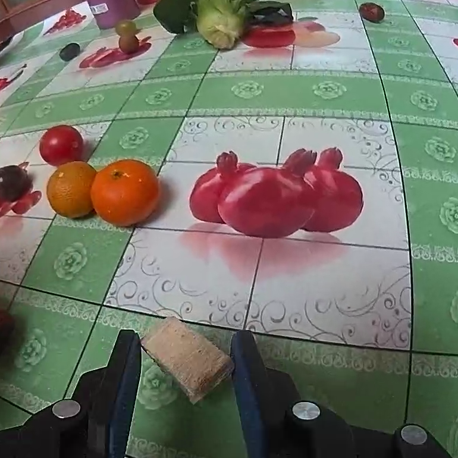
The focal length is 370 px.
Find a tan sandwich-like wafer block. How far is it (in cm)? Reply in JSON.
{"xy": [185, 354], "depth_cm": 10.5}
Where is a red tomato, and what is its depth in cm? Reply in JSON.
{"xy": [59, 145], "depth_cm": 22.2}
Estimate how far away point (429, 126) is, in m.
0.174
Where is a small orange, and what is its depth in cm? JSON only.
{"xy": [125, 191], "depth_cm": 17.2}
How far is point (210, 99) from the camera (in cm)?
24.2
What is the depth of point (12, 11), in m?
1.160
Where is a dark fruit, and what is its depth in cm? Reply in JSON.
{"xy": [10, 182], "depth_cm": 22.7}
